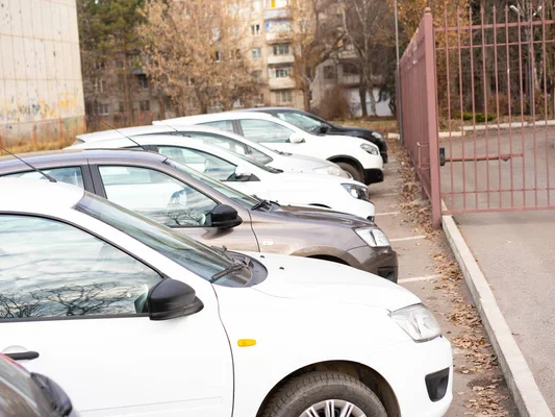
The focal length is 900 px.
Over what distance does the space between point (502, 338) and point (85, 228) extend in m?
3.69

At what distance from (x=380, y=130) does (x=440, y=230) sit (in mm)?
29903

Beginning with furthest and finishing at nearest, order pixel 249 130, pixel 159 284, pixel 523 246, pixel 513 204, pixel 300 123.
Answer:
pixel 300 123, pixel 249 130, pixel 513 204, pixel 523 246, pixel 159 284

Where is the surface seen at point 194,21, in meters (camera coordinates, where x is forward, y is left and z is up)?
(57.54, 5.32, 11.95)

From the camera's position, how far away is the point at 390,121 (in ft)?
182

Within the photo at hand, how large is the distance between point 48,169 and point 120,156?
598 millimetres

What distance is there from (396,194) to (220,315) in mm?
13474

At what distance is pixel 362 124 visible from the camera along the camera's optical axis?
50.2 meters

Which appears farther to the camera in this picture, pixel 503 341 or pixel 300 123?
pixel 300 123

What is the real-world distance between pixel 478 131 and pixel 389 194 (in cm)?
1509

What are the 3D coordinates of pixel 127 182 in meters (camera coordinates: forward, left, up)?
(7.56, 1.26, 0.21)

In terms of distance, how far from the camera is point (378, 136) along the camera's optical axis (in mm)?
21152

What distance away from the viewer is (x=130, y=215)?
5.06 metres

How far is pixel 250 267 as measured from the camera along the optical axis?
5.07m

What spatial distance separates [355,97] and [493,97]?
3027cm

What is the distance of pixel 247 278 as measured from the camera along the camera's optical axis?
4764 millimetres

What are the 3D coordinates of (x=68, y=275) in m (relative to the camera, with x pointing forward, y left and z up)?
(4.36, 1.02, -0.33)

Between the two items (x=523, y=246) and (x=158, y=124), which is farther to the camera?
(x=158, y=124)

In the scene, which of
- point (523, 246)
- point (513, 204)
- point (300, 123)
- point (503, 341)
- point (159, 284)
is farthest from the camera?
point (300, 123)

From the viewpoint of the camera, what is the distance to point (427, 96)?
12.0 m

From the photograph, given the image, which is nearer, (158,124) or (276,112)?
(158,124)

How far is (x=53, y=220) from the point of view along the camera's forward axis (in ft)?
14.4

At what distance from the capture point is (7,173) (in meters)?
7.45
